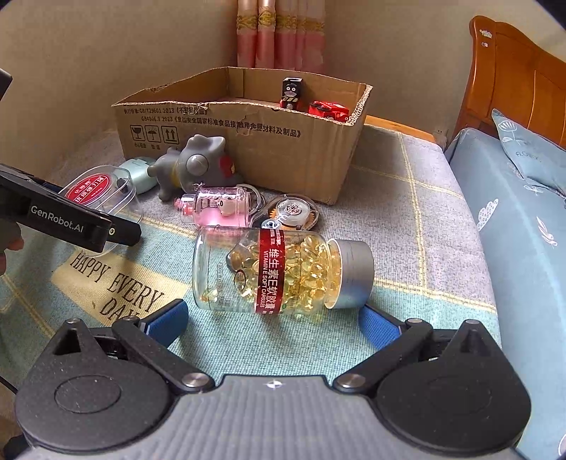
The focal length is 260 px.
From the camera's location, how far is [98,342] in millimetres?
76

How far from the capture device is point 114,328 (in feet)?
0.255

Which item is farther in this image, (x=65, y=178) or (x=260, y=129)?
(x=65, y=178)

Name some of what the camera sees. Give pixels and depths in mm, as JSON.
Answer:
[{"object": "grey cap", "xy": [355, 274], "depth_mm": 128}, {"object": "tape dispenser", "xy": [294, 212], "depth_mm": 201}]

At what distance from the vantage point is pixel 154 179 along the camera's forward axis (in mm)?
230

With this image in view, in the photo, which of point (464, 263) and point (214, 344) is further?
point (464, 263)

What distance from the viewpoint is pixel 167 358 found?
65 millimetres

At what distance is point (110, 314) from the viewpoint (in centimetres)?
14.3

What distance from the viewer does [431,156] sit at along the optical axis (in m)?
0.320

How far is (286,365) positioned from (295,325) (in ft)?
0.083

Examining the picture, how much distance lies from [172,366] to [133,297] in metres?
0.114

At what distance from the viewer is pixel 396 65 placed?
38.47 inches

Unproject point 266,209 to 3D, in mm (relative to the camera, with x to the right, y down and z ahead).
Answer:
(-6, -27, 212)

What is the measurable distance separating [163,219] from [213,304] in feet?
0.374

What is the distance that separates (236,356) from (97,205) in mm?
145

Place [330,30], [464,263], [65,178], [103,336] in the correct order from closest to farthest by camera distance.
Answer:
[103,336] < [464,263] < [65,178] < [330,30]

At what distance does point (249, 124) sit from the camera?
192mm

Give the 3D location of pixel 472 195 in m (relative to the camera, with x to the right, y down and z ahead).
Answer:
(0.707, -0.167, 0.729)
